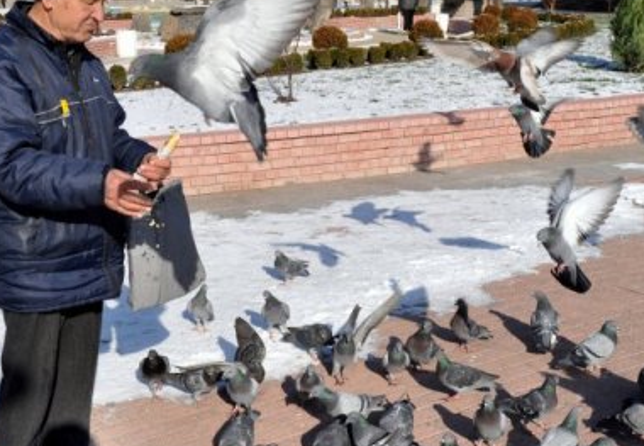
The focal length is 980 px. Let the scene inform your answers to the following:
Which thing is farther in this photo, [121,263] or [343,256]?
[343,256]

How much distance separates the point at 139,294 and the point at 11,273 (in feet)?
1.75

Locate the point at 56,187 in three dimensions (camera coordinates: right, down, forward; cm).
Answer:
(-72, -10, 265)

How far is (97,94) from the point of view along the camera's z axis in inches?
123

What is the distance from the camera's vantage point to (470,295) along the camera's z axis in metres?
6.20

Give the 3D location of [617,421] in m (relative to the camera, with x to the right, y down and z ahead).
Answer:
(1.24, 0.83, 4.23)

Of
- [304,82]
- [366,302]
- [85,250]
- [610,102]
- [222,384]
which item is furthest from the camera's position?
[304,82]

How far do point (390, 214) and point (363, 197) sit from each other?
69 cm

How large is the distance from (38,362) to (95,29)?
42.0 inches

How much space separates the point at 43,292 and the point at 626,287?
4412 millimetres

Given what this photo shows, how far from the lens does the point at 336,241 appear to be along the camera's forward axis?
7443mm

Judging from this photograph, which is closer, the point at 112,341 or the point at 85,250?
the point at 85,250

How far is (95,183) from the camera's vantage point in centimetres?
264

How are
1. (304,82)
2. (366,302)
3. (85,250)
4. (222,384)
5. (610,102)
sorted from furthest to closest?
(304,82) → (610,102) → (366,302) → (222,384) → (85,250)

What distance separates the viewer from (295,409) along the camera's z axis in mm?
4496

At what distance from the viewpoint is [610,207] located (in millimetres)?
6290

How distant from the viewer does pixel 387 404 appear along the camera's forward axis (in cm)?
426

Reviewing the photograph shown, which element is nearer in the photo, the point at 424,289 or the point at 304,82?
the point at 424,289

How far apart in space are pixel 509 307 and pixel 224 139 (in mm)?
3783

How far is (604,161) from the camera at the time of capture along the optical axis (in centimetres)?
1064

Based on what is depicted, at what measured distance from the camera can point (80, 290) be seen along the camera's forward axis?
119 inches

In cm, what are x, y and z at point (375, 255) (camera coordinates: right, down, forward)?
(38, 23, 702)

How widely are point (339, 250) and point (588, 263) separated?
174 centimetres
